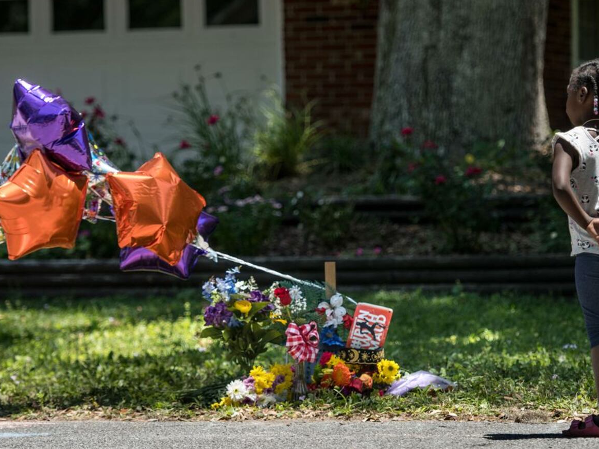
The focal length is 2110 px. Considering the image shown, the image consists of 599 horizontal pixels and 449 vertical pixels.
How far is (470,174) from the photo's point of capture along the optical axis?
17.3 metres

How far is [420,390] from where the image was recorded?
402 inches

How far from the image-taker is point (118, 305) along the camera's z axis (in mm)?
17080

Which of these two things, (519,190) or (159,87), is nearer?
(519,190)

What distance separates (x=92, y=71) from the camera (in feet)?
79.1

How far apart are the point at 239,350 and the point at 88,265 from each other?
297 inches

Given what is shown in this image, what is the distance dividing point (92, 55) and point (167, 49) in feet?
2.85

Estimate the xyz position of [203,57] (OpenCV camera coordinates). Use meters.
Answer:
(-1.09, -1.89, 23.91)

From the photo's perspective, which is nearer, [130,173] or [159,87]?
[130,173]

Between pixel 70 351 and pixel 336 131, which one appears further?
pixel 336 131

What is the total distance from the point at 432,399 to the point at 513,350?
2.27 m

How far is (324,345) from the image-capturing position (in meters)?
10.4

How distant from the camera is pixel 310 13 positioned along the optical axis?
23.5 metres

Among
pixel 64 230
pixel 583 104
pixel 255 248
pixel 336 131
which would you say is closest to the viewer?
pixel 583 104

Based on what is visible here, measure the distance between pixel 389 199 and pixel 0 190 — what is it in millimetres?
9210

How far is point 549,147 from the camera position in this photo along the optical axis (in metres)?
19.7

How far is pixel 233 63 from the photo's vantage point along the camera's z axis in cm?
2376

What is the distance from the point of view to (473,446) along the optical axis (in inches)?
331

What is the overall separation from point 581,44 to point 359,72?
15.5 feet

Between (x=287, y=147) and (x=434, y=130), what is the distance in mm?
1699

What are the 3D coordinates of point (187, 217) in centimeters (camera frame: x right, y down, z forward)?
(-54, -4, 1012)

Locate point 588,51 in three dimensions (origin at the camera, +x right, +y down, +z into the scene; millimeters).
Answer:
(3779, -2260, 27522)

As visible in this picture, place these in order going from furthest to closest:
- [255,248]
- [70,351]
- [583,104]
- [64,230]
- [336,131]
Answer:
[336,131]
[255,248]
[70,351]
[64,230]
[583,104]
